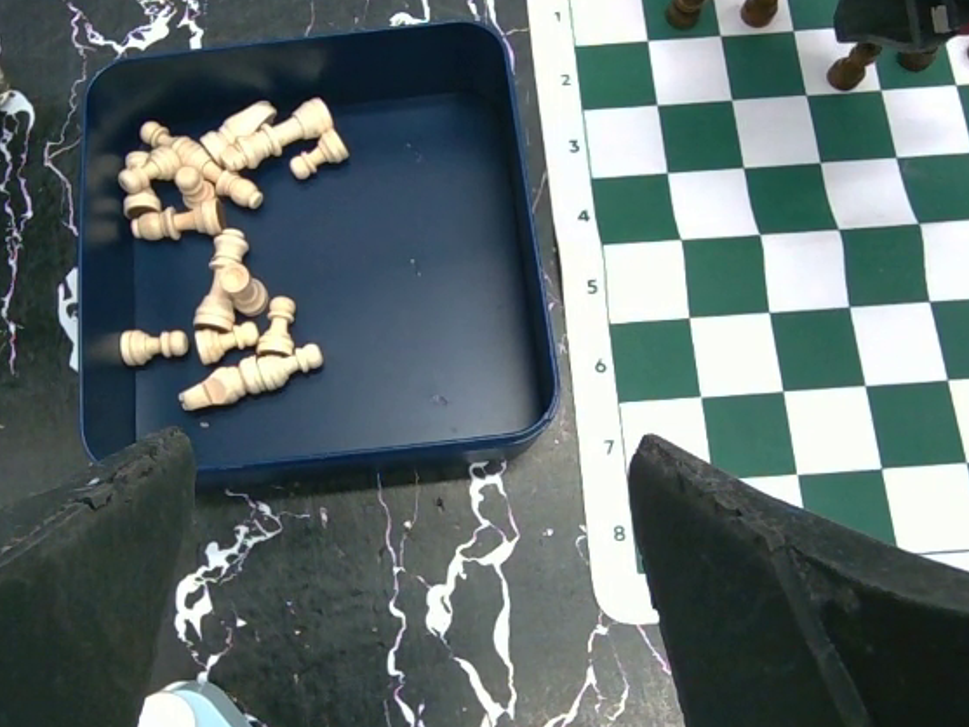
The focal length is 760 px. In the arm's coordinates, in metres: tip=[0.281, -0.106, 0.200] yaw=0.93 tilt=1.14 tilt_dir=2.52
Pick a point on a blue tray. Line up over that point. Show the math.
Blue tray: pixel (390, 240)
Spot straight below the gripper: (424, 511)
Gap right in the image ≈ -0.017 m
Gap up in the image ≈ 0.126 m
Image right, in the arm's axes = (cos(yaw), sin(yaw)) = (cos(0.93), sin(0.93)) = (0.598, 0.802)
Image up, in the arm's axes = (-sin(yaw), cos(yaw)) = (-0.802, 0.598)
Move = gap right × image right + gap up × image up = -0.017 × (0.598, 0.802) + 0.126 × (-0.802, 0.598) = (-0.111, 0.062) m
Target = tip + move = (0.281, -0.106) + (-0.111, 0.062) = (0.170, -0.044) m
Distance to move = √((-0.111)² + 0.062²) = 0.127 m
Lined up before moving (within 0.02 m)? 0.127 ≥ 0.02, so no
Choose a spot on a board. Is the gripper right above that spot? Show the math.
Board: pixel (867, 273)
Spot straight below the gripper: (424, 511)
Gap right in the image ≈ 0.204 m
Gap up in the image ≈ 0.109 m
Image right, in the arm's axes = (cos(yaw), sin(yaw)) = (cos(0.93), sin(0.93)) = (0.598, 0.802)
Image up, in the arm's axes = (-sin(yaw), cos(yaw)) = (-0.802, 0.598)
Move = gap right × image right + gap up × image up = 0.204 × (0.598, 0.802) + 0.109 × (-0.802, 0.598) = (0.035, 0.229) m
Target = tip + move = (0.281, -0.106) + (0.035, 0.229) = (0.316, 0.123) m
Distance to move = √(0.035² + 0.229²) = 0.232 m
Lined up (within 0.02 m)? 0.232 ≥ 0.02, so no
